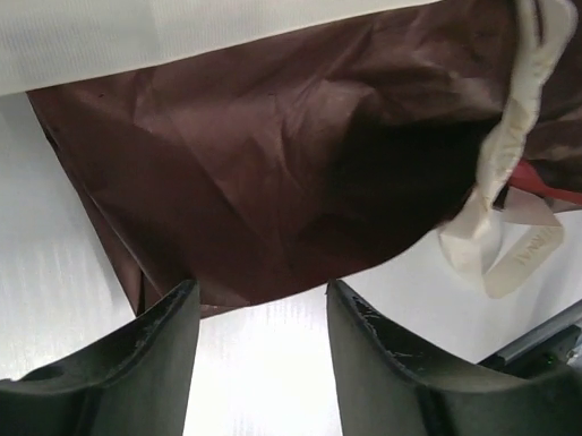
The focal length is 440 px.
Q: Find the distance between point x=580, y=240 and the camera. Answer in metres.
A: 0.463m.
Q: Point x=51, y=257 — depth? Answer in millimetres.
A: 148mm.
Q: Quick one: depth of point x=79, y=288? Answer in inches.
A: 6.2in.
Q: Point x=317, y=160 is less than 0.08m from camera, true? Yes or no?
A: No.
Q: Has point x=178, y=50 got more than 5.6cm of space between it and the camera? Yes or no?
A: Yes.
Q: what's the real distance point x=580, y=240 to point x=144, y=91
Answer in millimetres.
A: 478mm.
